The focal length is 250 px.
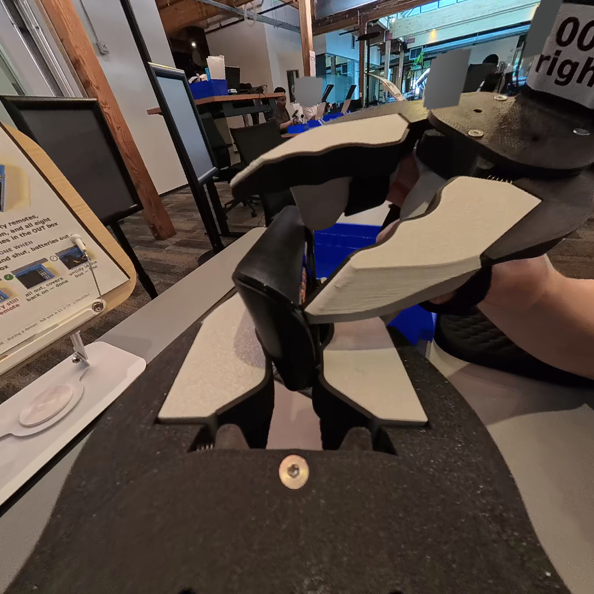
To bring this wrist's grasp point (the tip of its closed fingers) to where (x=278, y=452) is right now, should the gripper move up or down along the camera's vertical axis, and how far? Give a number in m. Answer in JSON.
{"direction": "down", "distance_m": 0.041}

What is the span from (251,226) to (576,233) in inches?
110.52

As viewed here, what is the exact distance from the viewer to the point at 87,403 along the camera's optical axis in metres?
0.356

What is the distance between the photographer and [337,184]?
0.137 m

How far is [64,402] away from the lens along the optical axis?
35.3cm

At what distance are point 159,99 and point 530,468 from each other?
3.373ft

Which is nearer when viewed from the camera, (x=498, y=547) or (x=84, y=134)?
(x=498, y=547)

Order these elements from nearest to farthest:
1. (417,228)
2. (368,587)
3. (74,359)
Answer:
(368,587), (417,228), (74,359)

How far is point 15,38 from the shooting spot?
2.533 metres

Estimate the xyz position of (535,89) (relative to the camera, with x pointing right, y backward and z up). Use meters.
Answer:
(0.114, -0.120, 0.100)

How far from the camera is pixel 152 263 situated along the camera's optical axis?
8.009ft

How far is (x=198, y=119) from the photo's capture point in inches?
34.86

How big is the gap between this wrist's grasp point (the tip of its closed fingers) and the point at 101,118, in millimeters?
966

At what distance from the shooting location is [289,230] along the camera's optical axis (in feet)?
0.316

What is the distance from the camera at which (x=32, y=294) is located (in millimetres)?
273

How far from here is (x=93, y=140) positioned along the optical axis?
715 mm

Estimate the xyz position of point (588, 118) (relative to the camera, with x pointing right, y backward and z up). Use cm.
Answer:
(12.6, -10.8, 7.7)

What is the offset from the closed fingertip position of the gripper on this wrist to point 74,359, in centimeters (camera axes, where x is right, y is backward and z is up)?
(-35.7, -25.6, -10.9)

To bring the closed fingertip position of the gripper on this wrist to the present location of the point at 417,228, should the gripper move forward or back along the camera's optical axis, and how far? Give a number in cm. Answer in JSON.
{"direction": "back", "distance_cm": 6.2}

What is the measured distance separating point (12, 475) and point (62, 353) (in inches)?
67.03

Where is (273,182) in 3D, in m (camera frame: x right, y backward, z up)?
(-0.011, -0.119, 0.055)

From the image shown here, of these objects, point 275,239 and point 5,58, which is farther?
point 5,58

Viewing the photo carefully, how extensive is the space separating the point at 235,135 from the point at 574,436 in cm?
138.3

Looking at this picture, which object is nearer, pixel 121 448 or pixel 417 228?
pixel 121 448

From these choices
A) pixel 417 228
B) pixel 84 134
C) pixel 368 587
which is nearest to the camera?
pixel 368 587

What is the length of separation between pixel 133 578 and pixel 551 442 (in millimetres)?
374

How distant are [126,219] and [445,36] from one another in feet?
22.839
